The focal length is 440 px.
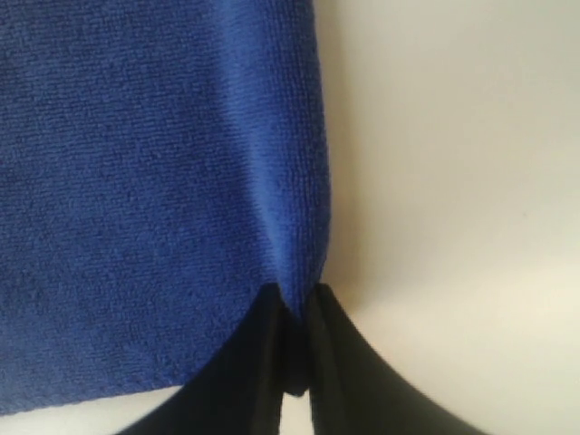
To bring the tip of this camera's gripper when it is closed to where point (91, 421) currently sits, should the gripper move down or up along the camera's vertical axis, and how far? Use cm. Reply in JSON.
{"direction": "down", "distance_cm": 3.5}

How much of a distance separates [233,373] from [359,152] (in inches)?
2.73

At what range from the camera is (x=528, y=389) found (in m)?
0.130

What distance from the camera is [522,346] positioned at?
0.129m

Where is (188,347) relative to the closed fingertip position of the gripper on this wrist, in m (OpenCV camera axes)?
(-0.029, 0.008, 0.001)

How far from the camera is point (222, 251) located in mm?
116

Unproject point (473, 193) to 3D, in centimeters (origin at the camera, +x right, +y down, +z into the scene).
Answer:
(5.1, -0.1, 12.4)

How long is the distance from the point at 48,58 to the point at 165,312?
0.231 ft

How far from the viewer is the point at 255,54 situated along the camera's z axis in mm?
106

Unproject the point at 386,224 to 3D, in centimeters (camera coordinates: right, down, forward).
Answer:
(2.7, 0.8, 12.5)

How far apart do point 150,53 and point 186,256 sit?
5.2 centimetres

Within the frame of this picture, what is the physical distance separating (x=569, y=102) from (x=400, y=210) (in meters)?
0.053

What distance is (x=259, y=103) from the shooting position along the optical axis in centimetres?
10.8

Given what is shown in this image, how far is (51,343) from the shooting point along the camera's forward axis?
120 mm

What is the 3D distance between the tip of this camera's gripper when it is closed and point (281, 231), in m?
0.025

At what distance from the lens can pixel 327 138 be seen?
0.122 meters

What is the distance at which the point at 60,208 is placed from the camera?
0.116 meters

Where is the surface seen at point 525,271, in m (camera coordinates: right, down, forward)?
(0.066, 0.021, 0.126)

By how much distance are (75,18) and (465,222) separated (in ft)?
0.374

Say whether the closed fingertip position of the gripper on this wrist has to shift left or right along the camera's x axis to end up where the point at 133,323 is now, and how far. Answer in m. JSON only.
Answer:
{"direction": "left", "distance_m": 0.043}

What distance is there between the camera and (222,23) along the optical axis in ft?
0.356
